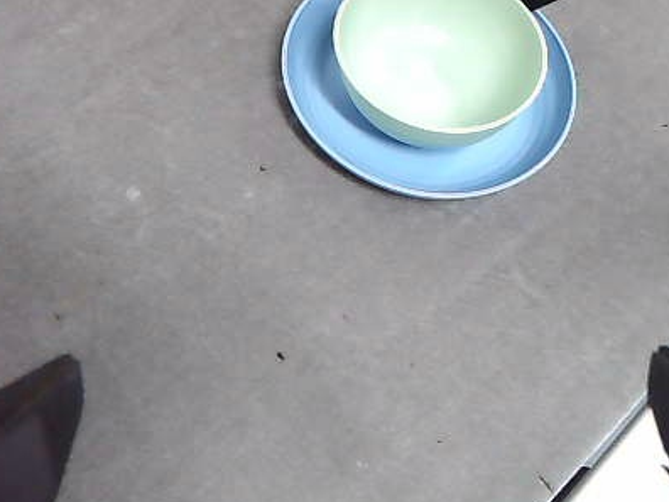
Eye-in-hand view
Input: To center the gripper on the blue plate near [478, 169], go left or right?
Output: Right.
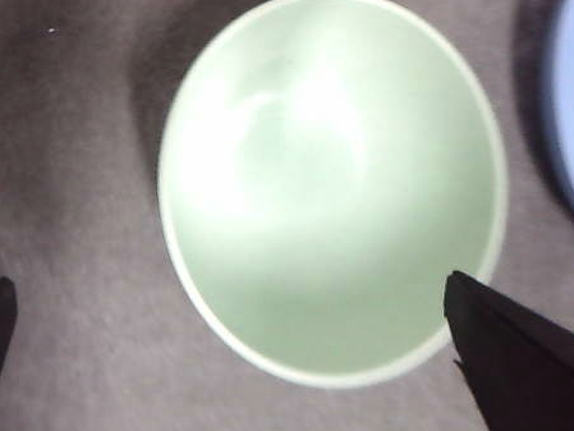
Input: To center the gripper on the green bowl near [333, 177], go left or right?
Output: Right.
